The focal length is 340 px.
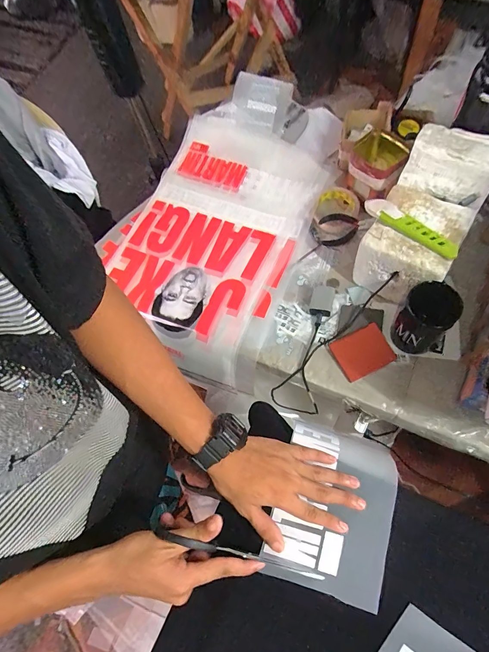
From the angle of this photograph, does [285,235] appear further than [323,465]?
Yes

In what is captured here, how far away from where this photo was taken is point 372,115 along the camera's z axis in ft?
2.553

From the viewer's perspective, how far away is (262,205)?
2.532 ft

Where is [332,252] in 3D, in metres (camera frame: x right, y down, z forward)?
(0.181, -0.132, 0.690)

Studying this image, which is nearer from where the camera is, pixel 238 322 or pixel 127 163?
pixel 238 322

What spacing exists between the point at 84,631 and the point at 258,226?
136.1 cm

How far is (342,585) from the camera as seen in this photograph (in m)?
0.309

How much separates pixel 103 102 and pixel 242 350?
0.859 metres

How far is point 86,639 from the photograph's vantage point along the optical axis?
994 mm

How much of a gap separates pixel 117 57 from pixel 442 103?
2.616ft

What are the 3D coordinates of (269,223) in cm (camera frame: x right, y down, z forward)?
(5.9, -19.4, 74.4)

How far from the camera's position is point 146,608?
102.2 cm

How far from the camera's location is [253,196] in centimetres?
79.4

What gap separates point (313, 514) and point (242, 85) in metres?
0.905

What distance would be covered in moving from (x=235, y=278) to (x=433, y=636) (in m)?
0.597

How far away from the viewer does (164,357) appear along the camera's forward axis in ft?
1.207

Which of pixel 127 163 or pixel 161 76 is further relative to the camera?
pixel 161 76

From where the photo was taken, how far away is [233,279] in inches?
26.63

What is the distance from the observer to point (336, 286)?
64.5 cm

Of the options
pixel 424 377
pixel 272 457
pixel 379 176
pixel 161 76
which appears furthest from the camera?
pixel 161 76

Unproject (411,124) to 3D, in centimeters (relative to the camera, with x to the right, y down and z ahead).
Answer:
(35.1, -39.6, 75.6)

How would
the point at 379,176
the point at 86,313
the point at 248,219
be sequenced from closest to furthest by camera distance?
the point at 86,313, the point at 379,176, the point at 248,219

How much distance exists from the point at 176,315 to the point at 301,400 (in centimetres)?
35.1
